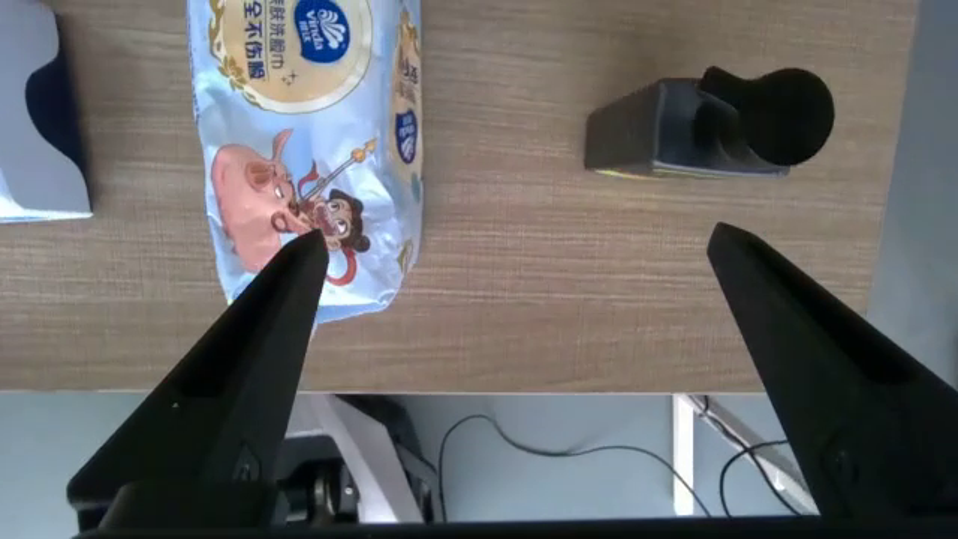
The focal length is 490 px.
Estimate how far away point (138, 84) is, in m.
0.267
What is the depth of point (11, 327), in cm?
28.4
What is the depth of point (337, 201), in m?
0.178
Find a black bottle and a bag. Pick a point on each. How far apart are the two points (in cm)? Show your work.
Black bottle: at (716, 126), depth ≈ 18.1 cm
Bag: at (307, 68), depth ≈ 16.9 cm
Offset in the image plane ≈ 14.8 cm
Depth offset = 18.1 − 16.9 = 1.2 cm
Distance = √(offset in the image plane² + depth offset²) = √(14.8² + 1.2²) = 14.8 cm
